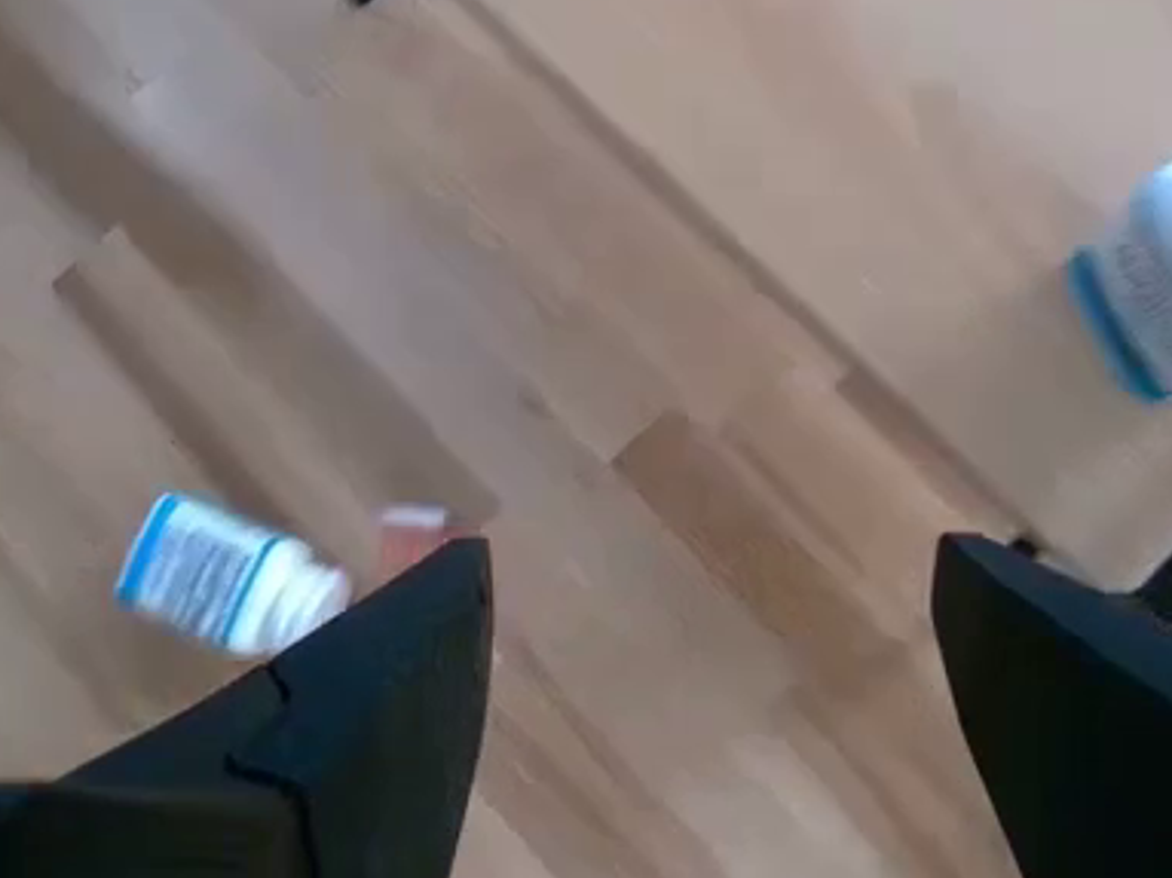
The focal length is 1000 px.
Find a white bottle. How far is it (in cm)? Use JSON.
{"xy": [224, 576], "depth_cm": 39.3}
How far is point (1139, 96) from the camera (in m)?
0.29
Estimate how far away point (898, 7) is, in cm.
30.3
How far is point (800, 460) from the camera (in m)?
0.43
